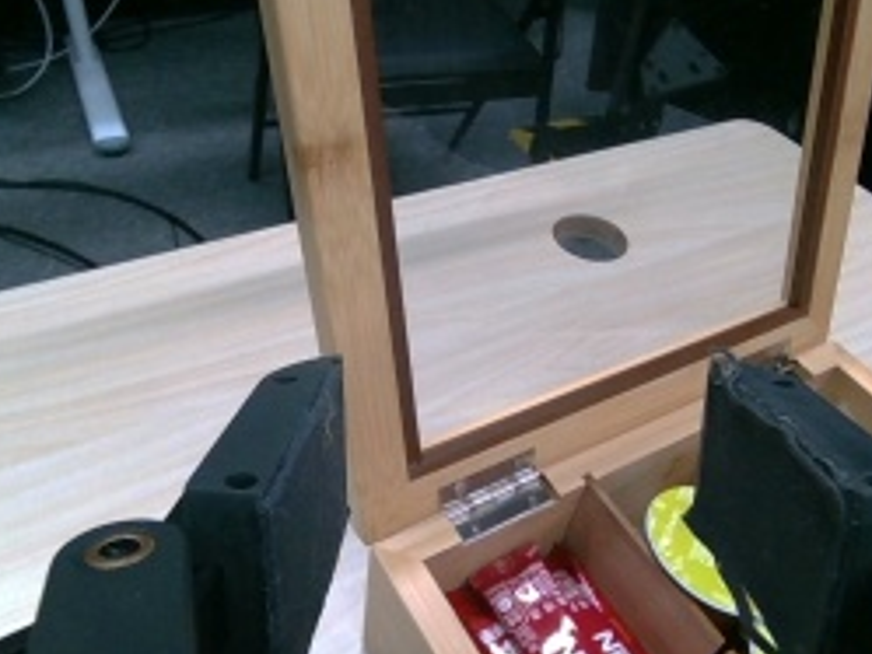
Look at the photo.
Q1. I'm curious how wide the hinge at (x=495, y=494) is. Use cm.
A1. 1.9 centimetres

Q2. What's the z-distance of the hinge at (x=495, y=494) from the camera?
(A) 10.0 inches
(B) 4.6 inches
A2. A

